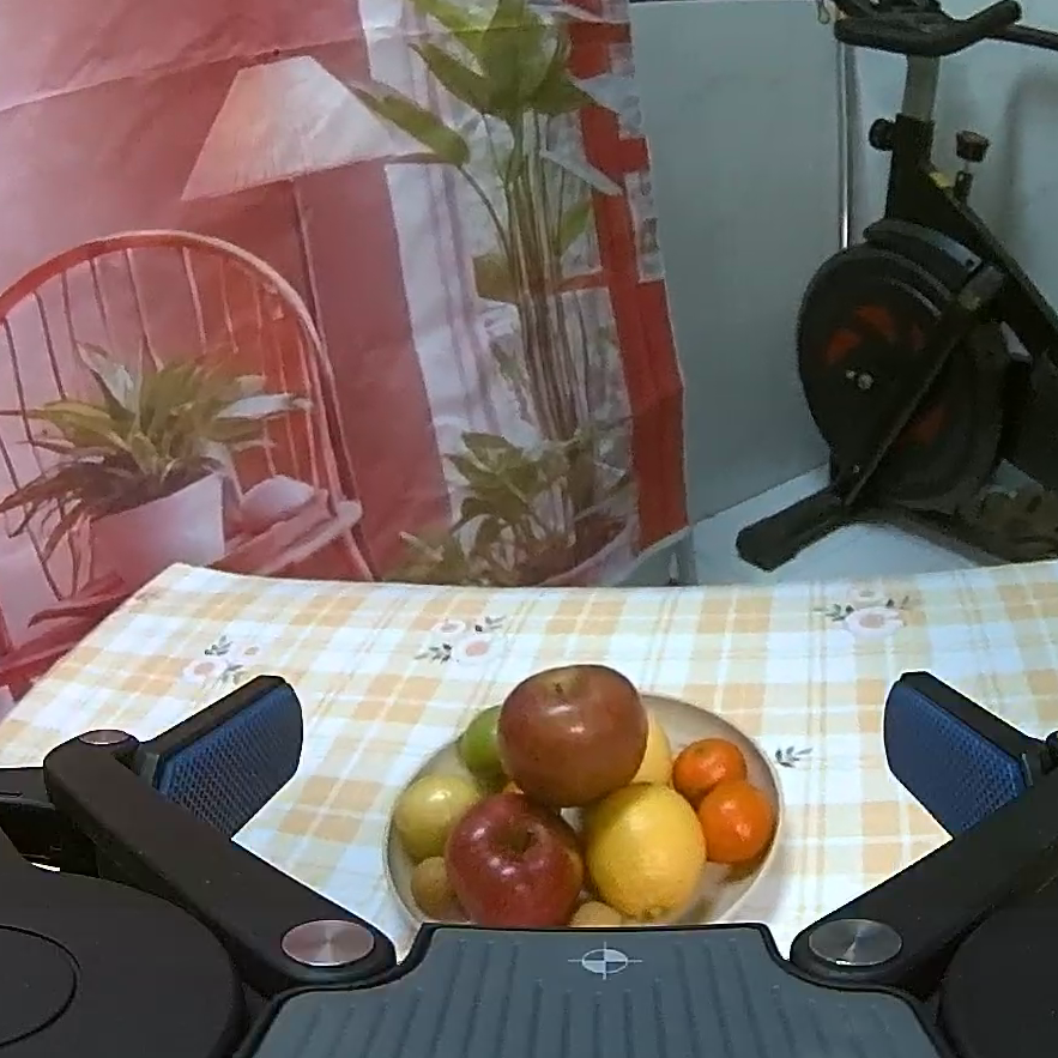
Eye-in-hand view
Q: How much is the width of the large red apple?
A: I'd say 0.063 m.
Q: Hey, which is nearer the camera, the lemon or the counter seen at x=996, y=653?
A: It's the lemon.
